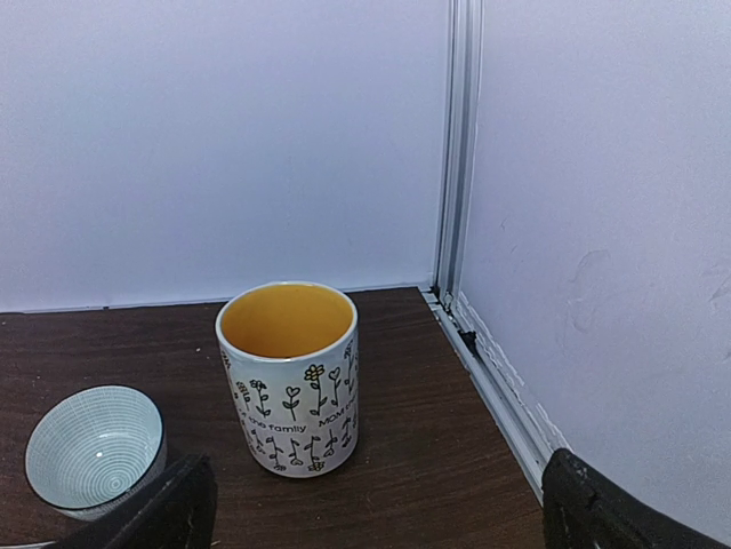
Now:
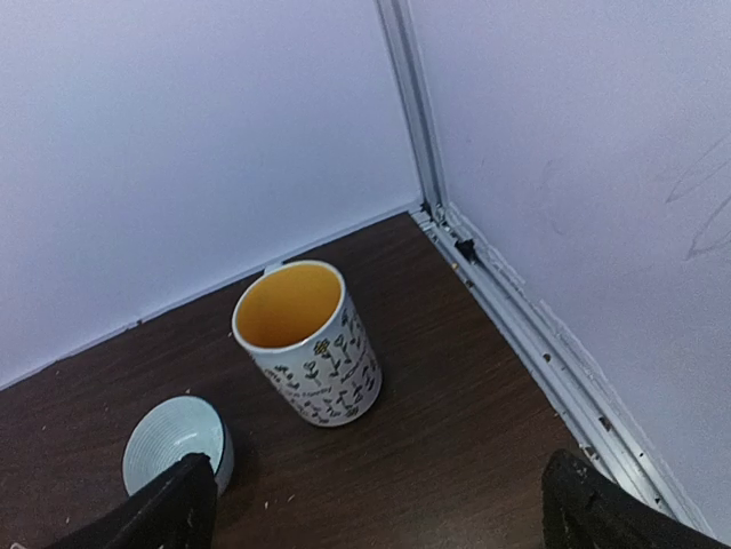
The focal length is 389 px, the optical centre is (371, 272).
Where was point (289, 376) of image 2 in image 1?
[263, 398]
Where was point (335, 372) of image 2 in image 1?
[317, 410]
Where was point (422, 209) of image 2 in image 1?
[430, 291]
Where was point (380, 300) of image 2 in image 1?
[371, 363]
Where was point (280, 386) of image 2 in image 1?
[247, 407]
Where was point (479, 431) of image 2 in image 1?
[456, 522]
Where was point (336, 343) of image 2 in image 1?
[330, 375]
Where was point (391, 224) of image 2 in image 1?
[397, 294]
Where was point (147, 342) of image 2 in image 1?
[107, 329]
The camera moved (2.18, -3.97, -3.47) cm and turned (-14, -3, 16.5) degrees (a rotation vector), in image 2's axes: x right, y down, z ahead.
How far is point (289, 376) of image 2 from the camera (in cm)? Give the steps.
Match in image 1: (263, 398)
Lens distortion: too large to triangulate
Depth by eye ≈ 25.8 cm
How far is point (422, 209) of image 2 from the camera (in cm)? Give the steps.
Match in image 1: (430, 291)
Lens distortion: small
Corrected for the turn = (430, 291) rotated by (14, 3, -16.5) degrees = (442, 175)
Parallax in y = 175 − 209 = -34 px
Pixels from centre = 175 − 272 = -97 px
Depth = (focal length × move down − pixels from centre × move ahead) ÷ parallax = (389 × (-3.97) − (-97) × (-3.47)) ÷ (-34) = (-1544.33 − 336.59) ÷ (-34) = -1880.92 ÷ (-34) = 55.3 cm
